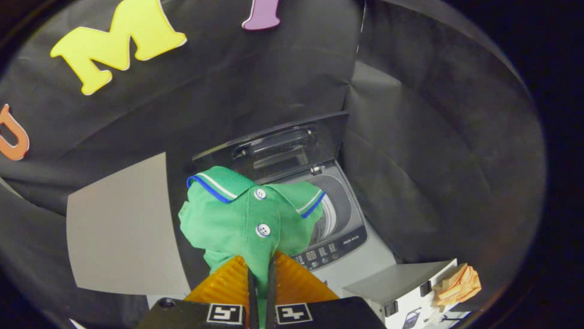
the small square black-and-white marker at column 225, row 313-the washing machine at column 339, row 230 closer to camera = small square black-and-white marker
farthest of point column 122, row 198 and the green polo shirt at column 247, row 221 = point column 122, row 198
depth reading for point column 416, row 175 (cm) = 66
